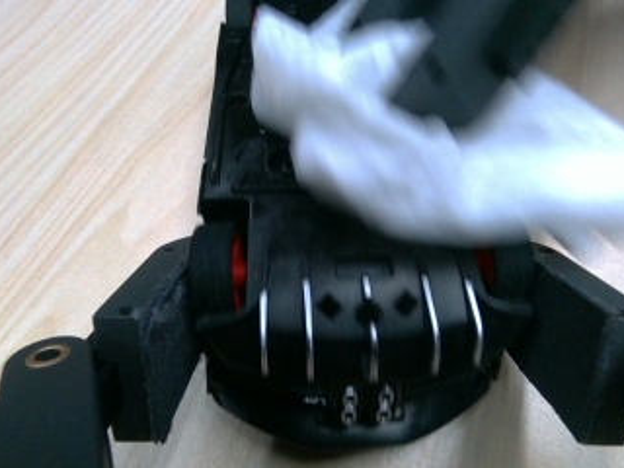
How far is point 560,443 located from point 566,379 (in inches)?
1.43

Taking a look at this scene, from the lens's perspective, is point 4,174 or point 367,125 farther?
point 4,174

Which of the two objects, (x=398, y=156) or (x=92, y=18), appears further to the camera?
(x=92, y=18)

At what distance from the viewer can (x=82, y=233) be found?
0.14m

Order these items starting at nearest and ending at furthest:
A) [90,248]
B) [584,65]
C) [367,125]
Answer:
[367,125] < [90,248] < [584,65]

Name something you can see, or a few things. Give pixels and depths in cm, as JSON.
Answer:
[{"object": "wipe", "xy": [445, 176], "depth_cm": 6.8}, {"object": "black toy car", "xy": [359, 293], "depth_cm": 7.2}]

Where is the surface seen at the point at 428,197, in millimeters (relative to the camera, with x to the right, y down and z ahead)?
(19, -6, 68)

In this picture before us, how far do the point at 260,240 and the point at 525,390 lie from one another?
2.90 inches

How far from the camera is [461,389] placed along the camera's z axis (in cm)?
8.4

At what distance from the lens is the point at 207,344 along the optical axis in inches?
3.28

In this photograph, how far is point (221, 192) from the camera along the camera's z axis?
0.276 ft

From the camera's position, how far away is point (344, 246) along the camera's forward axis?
0.247 ft

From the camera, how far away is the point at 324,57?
0.215ft

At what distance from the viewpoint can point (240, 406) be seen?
0.08m

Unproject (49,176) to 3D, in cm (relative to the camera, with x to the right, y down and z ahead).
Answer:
(-9.4, -2.1, 15.1)

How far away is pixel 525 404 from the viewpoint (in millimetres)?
99

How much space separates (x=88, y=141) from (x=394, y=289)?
138 millimetres

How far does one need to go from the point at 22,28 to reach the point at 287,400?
0.22 m
